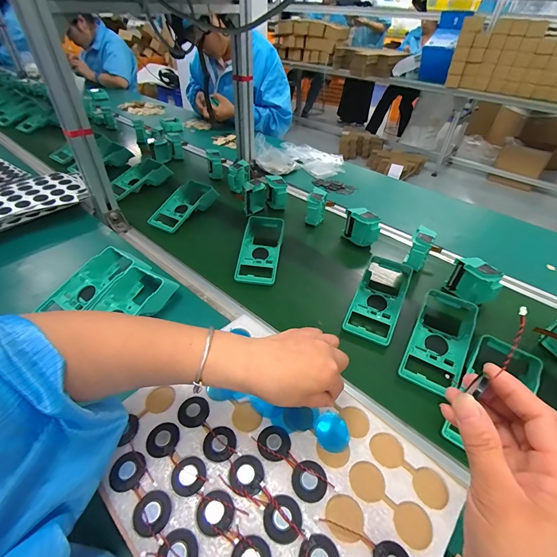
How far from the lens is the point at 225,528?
27.2 cm

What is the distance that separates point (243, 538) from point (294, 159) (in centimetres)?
105.4

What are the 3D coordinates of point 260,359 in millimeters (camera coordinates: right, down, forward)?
(-16, 70, 265)

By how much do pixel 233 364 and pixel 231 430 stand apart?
12.0 cm

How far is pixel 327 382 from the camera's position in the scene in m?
0.278

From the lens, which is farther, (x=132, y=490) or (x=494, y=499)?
(x=132, y=490)

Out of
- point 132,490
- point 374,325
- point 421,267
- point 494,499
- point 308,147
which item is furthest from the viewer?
point 308,147

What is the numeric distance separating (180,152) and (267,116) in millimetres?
503

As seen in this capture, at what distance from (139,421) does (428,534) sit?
0.305 metres

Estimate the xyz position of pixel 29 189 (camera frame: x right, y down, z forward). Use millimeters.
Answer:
(-630, -225, 783)

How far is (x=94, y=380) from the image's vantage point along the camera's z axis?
25.6cm

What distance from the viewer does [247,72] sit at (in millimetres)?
867

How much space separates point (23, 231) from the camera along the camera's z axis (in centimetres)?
75.8

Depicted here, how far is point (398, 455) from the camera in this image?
32.5cm

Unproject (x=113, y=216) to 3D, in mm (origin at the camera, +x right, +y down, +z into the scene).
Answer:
(-406, -151, 757)

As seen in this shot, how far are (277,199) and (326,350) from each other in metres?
0.606

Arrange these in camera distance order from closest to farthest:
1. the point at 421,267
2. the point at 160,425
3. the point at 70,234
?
the point at 160,425 < the point at 421,267 < the point at 70,234

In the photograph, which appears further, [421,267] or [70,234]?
[70,234]

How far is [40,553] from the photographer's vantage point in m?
0.171

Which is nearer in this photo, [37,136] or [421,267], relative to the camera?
[421,267]

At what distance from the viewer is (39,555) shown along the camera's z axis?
17.0 cm

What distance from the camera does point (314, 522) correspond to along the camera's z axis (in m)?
0.277

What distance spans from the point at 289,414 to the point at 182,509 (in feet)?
0.435
